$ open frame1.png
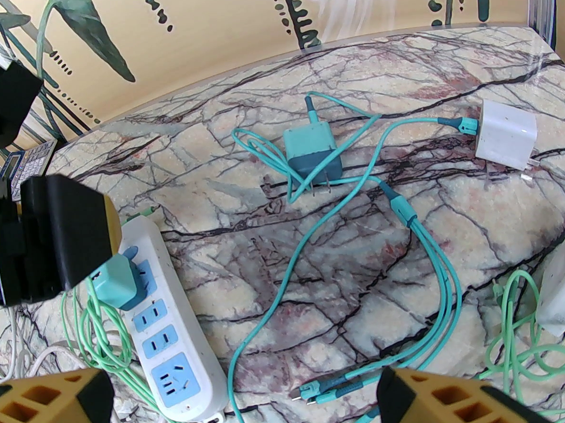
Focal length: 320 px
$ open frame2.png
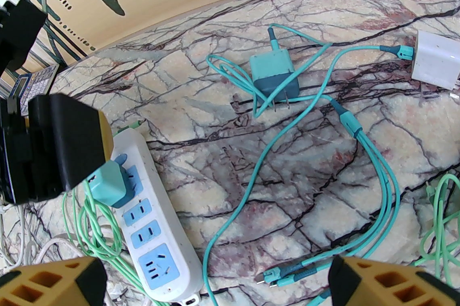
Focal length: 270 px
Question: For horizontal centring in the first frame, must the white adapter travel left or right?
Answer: left

